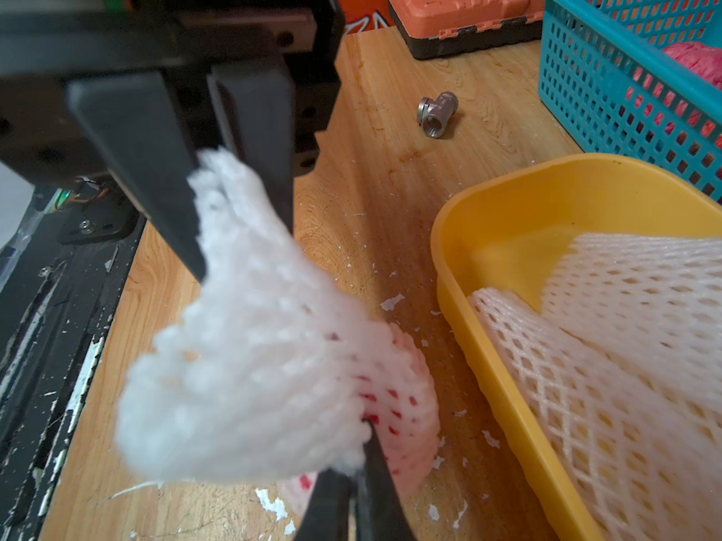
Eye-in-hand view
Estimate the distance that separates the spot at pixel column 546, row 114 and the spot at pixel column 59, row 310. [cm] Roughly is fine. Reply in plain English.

Approximately 52 cm.

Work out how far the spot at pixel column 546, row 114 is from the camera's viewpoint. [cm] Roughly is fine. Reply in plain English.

Its depth is about 34 cm.

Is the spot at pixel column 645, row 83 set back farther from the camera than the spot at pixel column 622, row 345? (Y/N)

Y

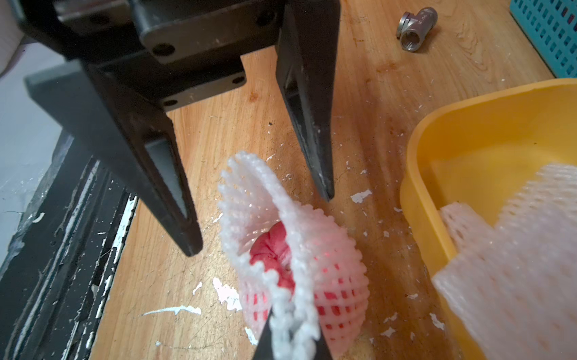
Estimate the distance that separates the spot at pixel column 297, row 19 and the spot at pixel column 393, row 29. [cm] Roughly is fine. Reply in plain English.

Approximately 35 cm.

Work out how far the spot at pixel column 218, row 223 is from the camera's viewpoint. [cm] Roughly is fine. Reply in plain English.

Its depth is about 24 cm.

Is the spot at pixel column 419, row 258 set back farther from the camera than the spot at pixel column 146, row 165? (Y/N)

Y

